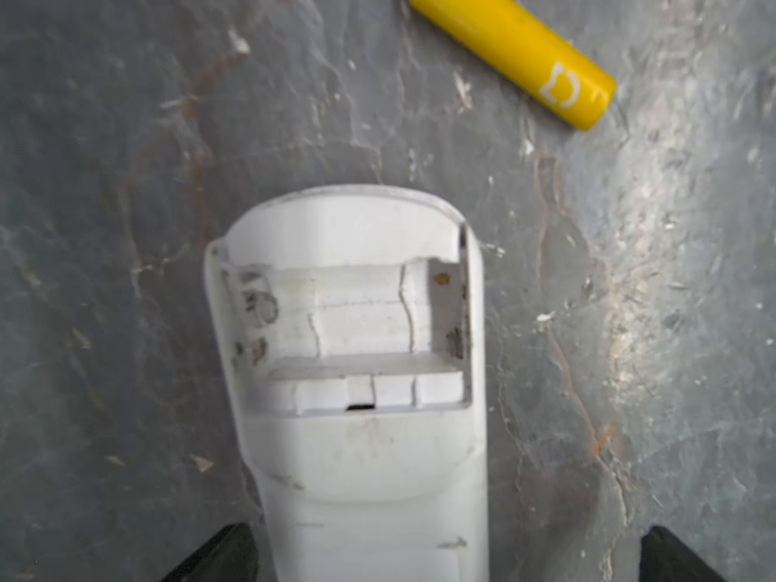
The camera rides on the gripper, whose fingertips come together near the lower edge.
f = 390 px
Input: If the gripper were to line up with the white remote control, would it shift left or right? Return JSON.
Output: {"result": "left"}
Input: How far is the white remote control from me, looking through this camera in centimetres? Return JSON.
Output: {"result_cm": 8.6}
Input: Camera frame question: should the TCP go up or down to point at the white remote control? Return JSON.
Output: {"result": "up"}
